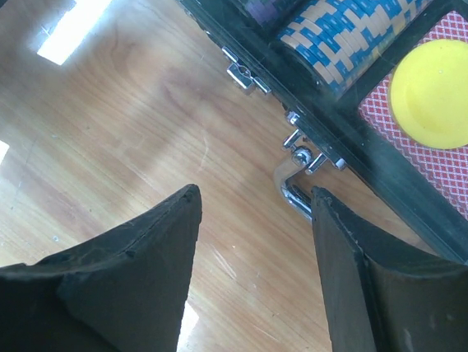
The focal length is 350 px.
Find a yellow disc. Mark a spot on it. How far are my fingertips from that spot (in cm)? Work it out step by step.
Where the fingertips would meet: pixel (257, 195), depth ≈ 14.9 cm
Yellow disc: pixel (443, 93), depth ≈ 15.8 cm
Forward = object depth - fingertip depth = 15.8 - 14.9 = 0.9 cm
Right of the fingertips ≈ 8.4 cm
Down from the fingertips ≈ -4.4 cm
Distance = sqrt(forward^2 + right^2 + down^2) = sqrt(0.9^2 + 8.4^2 + (-4.4)^2) = 9.5 cm
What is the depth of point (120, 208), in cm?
19.4
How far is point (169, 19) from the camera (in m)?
0.189
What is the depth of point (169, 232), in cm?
10.1
